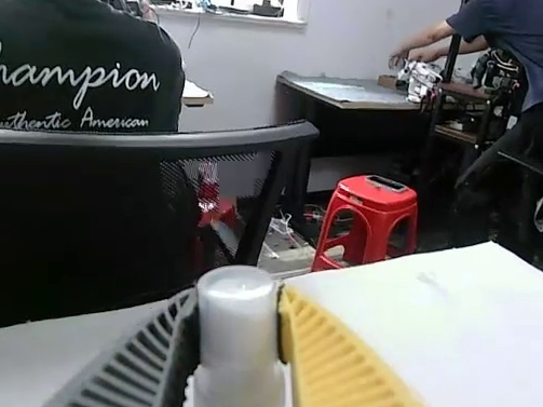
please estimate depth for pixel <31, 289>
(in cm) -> 62.9 cm
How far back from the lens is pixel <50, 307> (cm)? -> 65.0 cm
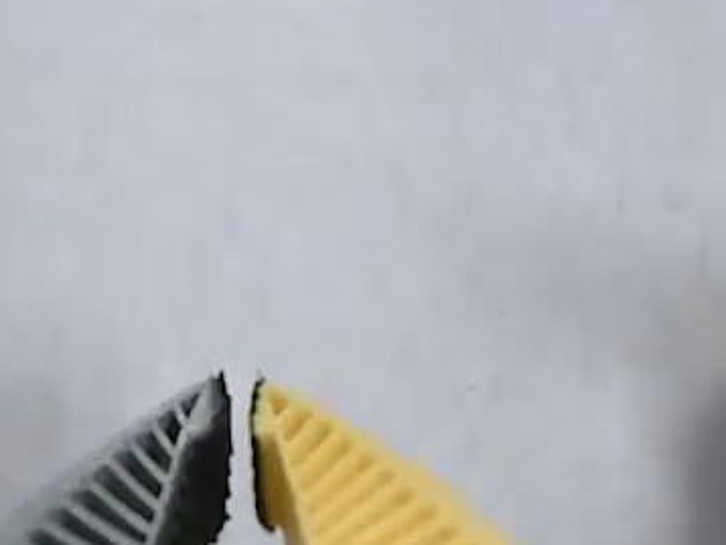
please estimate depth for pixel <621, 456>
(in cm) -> 22.3 cm
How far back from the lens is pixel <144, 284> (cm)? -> 25.0 cm
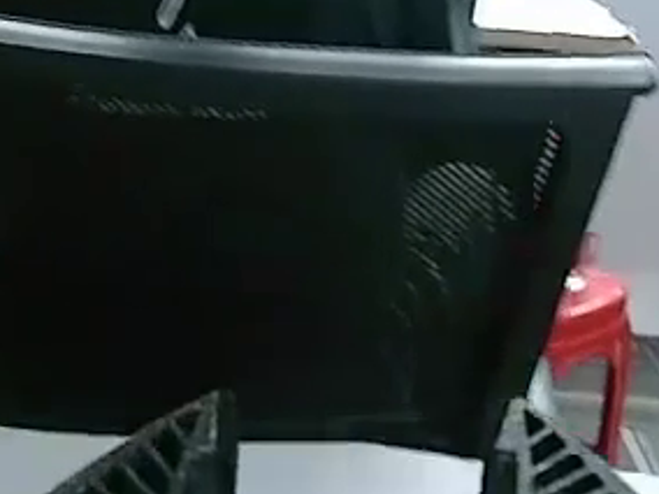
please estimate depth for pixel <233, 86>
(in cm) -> 54.3 cm
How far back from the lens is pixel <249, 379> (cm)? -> 69.1 cm
